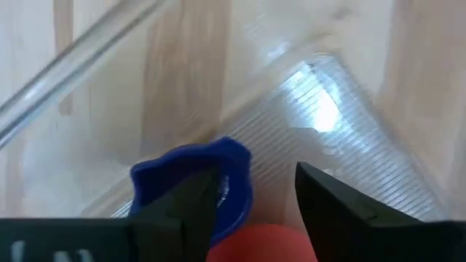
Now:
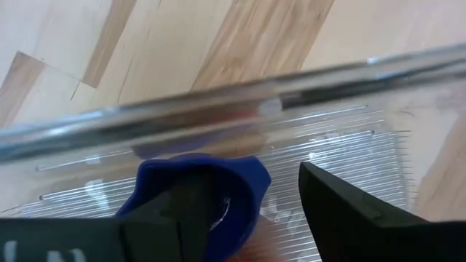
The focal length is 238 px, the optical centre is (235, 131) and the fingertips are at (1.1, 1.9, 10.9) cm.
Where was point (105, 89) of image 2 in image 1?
[77, 115]
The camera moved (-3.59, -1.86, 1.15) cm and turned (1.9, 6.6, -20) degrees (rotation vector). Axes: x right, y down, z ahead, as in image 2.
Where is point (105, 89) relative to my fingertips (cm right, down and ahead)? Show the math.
Match in image 1: (77, 115)
Lens distortion: small
Without the rotation = (77, 115) rotated by (-1.9, -6.6, 20) degrees = (51, 59)
Disparity in x = 51 - 105 = -54 px
Pixels from centre = 51 - 235 = -184 px
Depth = (focal length × move right - pixels from centre × move ahead) / disparity = (238 × (-3.59) - (-184) × 1.15) / (-54) = (-854.42 - (-211.6)) / (-54) = -642.82 / (-54) = 11.9 cm
Right of the camera = (x - centre x) × depth / focal length = (105 - 235) × 11.9 / 238 = -6.5 cm
Down from the camera = (y - centre y) × depth / focal length = (89 - 131) × 11.9 / 238 = -2.1 cm
From the fingertips = (right, down, depth) - fingertips = (-6.5, -2.1, 11.9) - (1.1, 1.9, 10.9) = (-7.6, -4.0, 1.0) cm
Would the fingertips close on that exact spot? no
